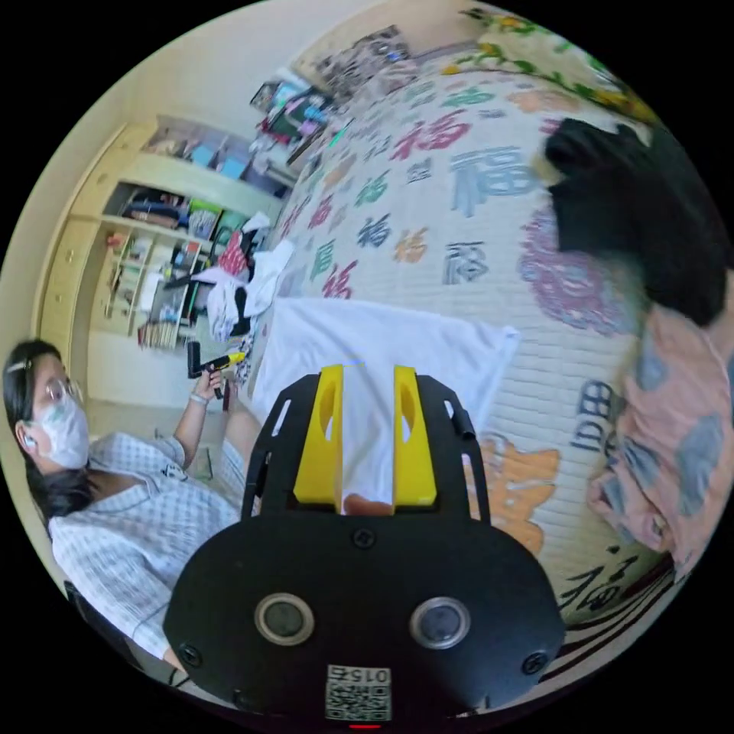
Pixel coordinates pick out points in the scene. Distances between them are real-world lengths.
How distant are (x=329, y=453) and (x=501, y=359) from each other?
16.8 centimetres

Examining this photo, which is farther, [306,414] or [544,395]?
[544,395]

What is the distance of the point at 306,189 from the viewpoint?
61.0cm

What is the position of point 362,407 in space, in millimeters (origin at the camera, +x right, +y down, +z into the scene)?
(-4, 43, 265)

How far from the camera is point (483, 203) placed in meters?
0.180

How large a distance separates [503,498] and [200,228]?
2.398 m

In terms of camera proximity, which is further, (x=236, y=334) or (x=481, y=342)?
(x=236, y=334)

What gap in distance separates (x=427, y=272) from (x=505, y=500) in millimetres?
249

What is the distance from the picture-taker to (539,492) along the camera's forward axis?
128 millimetres

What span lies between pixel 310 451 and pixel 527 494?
18.5cm

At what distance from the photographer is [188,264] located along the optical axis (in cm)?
141.4

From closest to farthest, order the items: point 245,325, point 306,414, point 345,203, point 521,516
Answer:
point 306,414 < point 521,516 < point 345,203 < point 245,325

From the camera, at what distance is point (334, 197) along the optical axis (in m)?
0.426

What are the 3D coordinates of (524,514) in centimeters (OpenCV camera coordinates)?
(13.8, 12.3, 13.1)

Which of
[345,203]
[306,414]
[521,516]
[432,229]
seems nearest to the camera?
[306,414]

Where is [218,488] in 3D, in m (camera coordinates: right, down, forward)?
(-0.374, 0.292, 0.421)

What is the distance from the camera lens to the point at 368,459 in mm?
245

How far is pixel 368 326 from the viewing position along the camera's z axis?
0.923 ft

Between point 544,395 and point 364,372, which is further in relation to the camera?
point 364,372

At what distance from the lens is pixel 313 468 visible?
6.7 centimetres

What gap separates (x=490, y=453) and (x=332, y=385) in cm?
15.5

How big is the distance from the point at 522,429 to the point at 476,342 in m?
0.088

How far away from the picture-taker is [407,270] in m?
0.249
